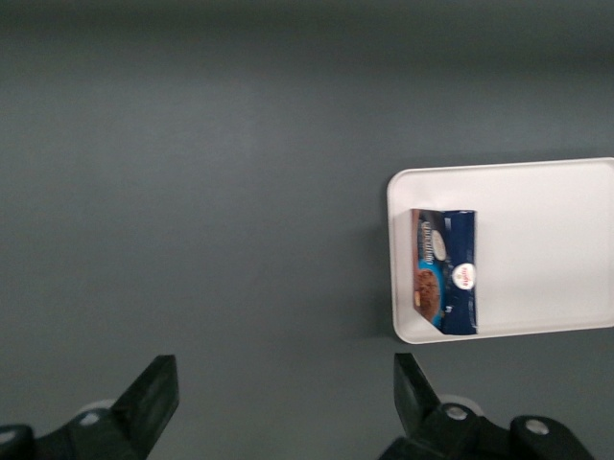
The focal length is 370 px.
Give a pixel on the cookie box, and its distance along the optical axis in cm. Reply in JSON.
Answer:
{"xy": [447, 272], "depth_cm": 38.2}

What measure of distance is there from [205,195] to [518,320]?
18.08 inches

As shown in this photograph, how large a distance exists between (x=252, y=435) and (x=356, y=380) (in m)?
0.165

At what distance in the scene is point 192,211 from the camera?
1.550ft

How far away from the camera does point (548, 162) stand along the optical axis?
49.2 centimetres

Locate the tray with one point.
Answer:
[548,240]

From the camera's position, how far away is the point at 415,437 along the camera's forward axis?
0.292ft

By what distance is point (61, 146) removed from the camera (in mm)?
456

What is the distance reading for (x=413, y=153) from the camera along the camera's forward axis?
482 mm

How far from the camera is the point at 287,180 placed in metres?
0.476

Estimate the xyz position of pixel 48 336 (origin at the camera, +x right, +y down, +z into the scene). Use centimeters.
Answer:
(-34.3, 13.4, 48.5)

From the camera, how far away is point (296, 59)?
18.09 inches

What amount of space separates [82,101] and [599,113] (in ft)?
2.133

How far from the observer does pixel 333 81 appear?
462mm

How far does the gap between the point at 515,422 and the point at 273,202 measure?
1.326ft

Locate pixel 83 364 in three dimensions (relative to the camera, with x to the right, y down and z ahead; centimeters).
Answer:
(-30.0, 17.3, 49.2)
